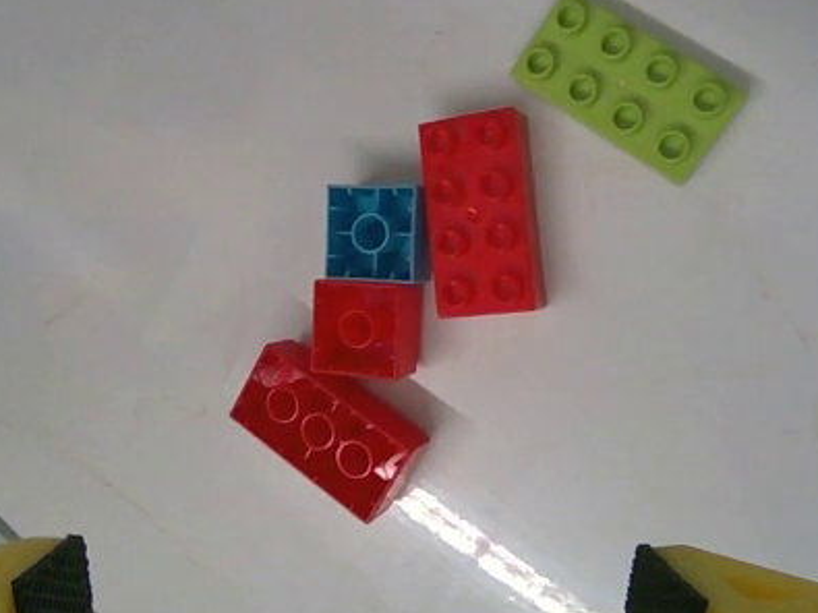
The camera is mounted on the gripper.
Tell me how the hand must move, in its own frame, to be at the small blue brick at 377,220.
right: 0.7 centimetres, down: 2.9 centimetres, forward: 18.3 centimetres
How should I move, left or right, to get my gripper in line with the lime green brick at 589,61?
right
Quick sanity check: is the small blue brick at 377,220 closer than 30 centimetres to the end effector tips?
yes
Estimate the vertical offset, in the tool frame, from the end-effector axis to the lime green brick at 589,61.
up: 2.3 centimetres
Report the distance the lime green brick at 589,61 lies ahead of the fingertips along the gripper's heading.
18.6 centimetres
